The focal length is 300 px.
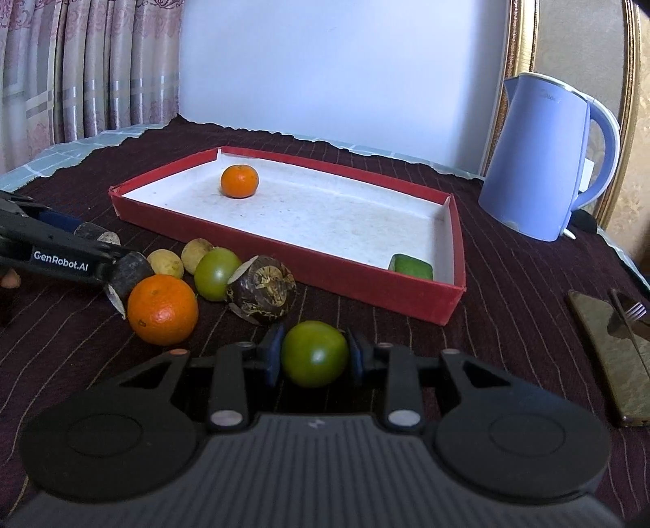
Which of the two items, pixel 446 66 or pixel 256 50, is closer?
pixel 446 66

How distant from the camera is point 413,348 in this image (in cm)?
16.8

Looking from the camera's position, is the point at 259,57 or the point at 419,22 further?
the point at 259,57

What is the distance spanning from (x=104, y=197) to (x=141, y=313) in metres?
0.262

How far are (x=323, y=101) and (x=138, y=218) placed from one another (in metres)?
0.785

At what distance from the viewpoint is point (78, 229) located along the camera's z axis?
0.613 ft

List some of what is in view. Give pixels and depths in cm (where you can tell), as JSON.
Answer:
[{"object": "dark round fruit", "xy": [262, 295], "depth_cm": 16.1}, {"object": "fork", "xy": [634, 313]}]

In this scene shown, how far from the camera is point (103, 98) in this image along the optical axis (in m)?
0.736

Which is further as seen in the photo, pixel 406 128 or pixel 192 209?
pixel 406 128

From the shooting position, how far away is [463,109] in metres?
0.688

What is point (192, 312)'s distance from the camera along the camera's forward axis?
15.3cm

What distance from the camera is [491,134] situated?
1.999ft

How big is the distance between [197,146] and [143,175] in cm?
27.1

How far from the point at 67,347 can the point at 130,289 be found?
0.183ft

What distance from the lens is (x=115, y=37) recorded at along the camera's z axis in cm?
66.5

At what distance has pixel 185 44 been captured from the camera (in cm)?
92.7

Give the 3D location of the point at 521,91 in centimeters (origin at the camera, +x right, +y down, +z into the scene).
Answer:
(28.3, -23.2, 29.9)

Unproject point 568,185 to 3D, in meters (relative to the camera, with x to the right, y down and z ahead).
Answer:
(0.350, -0.101, 0.302)
